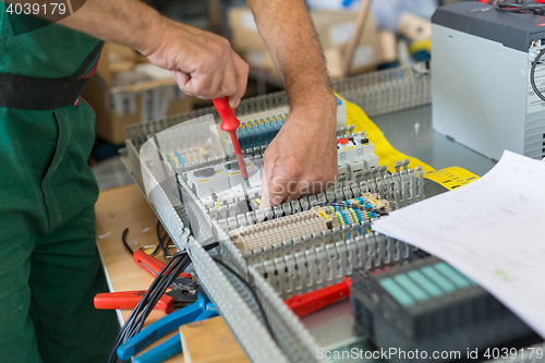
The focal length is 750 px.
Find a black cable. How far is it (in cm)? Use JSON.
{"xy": [253, 294], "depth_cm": 83.0}
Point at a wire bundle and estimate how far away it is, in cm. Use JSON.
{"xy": [153, 291], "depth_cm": 95.2}
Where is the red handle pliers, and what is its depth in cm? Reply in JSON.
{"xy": [164, 304], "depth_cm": 97.2}
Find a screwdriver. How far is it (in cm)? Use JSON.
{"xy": [231, 130], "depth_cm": 102.6}
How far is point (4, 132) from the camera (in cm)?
102.5
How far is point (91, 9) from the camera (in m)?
0.854
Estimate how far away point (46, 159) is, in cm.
111.6
